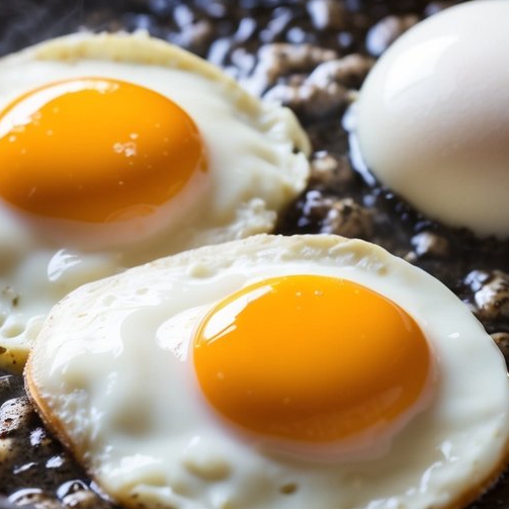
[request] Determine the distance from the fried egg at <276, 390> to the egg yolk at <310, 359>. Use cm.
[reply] Approx. 0.9 cm
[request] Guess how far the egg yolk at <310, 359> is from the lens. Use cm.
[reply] Approx. 36.4 cm
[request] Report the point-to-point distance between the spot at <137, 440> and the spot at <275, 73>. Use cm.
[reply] Approx. 12.4 cm
